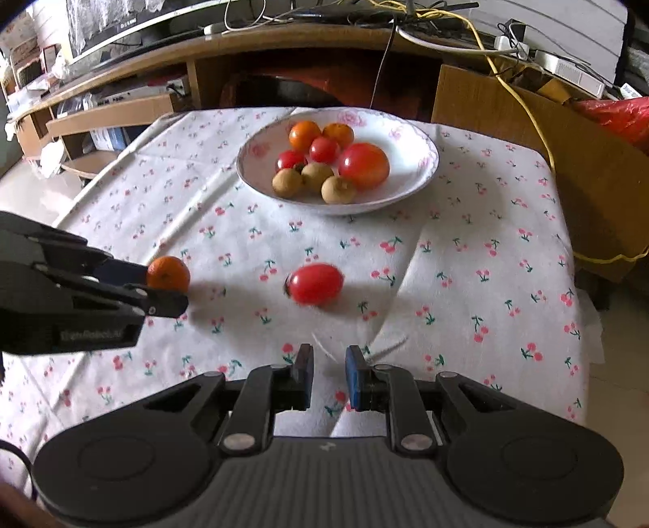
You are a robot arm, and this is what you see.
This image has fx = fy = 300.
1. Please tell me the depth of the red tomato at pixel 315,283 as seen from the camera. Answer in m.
Roughly 0.182 meters from the viewpoint.
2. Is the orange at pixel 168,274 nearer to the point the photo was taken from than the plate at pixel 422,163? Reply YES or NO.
YES
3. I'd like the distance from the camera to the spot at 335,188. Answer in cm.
22.2 centimeters from the camera.
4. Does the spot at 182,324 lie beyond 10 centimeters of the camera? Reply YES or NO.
YES
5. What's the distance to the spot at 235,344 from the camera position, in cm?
The camera is 18.4 centimeters from the spot at 235,344.
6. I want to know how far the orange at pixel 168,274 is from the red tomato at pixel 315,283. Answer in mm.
Estimated: 101 millimeters.
